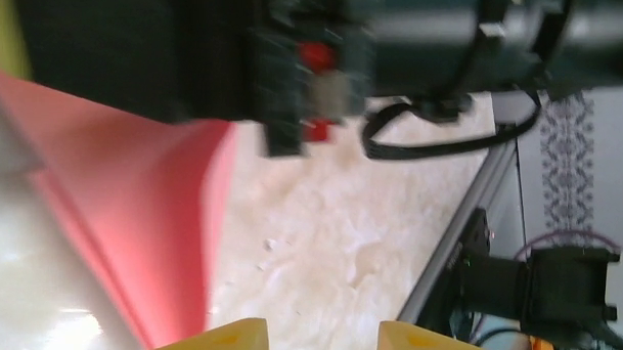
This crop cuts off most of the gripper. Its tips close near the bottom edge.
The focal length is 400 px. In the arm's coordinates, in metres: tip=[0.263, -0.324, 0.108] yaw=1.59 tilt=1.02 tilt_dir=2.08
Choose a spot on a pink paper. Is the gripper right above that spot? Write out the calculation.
Pink paper: pixel (133, 209)
Where the gripper would land: (119, 277)
Gap right in the picture ≈ 0.006 m
Gap up in the picture ≈ 0.025 m
Picture right, in the arm's axes = (cos(yaw), sin(yaw)) = (cos(1.59), sin(1.59)) = (-0.019, 1.000)
Picture up, in the arm's axes = (-sin(yaw), cos(yaw)) = (-1.000, -0.019)
Move = gap right × picture right + gap up × picture up = 0.006 × (-0.019, 1.000) + 0.025 × (-1.000, -0.019) = (-0.025, 0.006) m
Goal = tip + move = (0.263, -0.324) + (-0.025, 0.006) = (0.238, -0.318) m
Distance to move = √((-0.025)² + 0.006²) = 0.026 m
Lined up (within 0.02 m)? 0.026 ≥ 0.02, so no
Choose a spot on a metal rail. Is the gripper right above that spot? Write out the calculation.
Metal rail: pixel (423, 289)
Where the gripper would land: (119, 277)
Gap right in the picture ≈ 0.273 m
Gap up in the picture ≈ -0.065 m
Picture right, in the arm's axes = (cos(yaw), sin(yaw)) = (cos(1.59), sin(1.59)) = (-0.019, 1.000)
Picture up, in the arm's axes = (-sin(yaw), cos(yaw)) = (-1.000, -0.019)
Move = gap right × picture right + gap up × picture up = 0.273 × (-0.019, 1.000) + (-0.065) × (-1.000, -0.019) = (0.060, 0.274) m
Goal = tip + move = (0.263, -0.324) + (0.060, 0.274) = (0.323, -0.050) m
Distance to move = √(0.060² + 0.274²) = 0.280 m
Lined up (within 0.02 m)? 0.280 ≥ 0.02, so no
